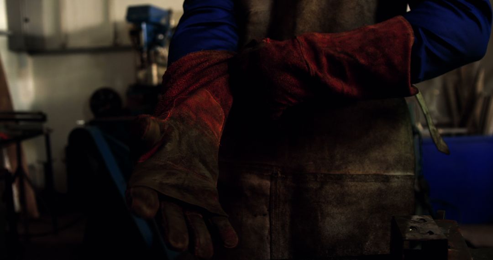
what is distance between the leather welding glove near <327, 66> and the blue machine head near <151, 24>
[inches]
roughly 86.8 inches

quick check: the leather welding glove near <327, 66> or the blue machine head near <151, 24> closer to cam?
the leather welding glove

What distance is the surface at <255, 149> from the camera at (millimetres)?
roughly 989 millimetres

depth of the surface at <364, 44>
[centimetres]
roughly 82.1 centimetres

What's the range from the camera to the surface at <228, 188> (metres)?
roughly 0.997 metres

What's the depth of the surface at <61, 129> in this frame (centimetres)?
roughly 351.3 centimetres

